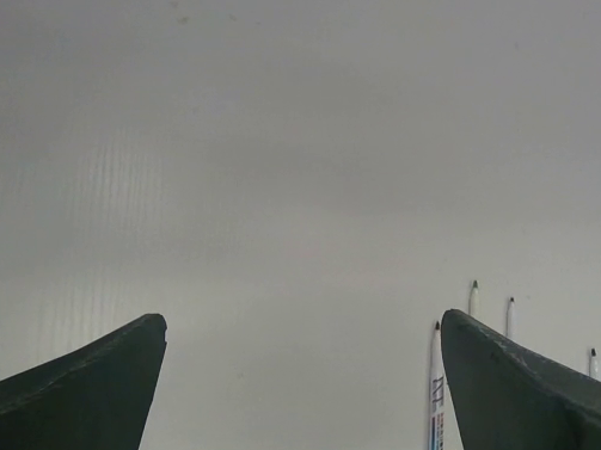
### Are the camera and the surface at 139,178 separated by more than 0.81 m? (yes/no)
No.

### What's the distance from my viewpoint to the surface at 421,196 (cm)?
38.3 cm.

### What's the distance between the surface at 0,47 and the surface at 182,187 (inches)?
6.1 in.

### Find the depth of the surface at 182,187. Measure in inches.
13.5 in.

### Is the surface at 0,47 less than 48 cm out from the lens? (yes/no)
Yes.

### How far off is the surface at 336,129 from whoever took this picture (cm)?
37.9 cm.

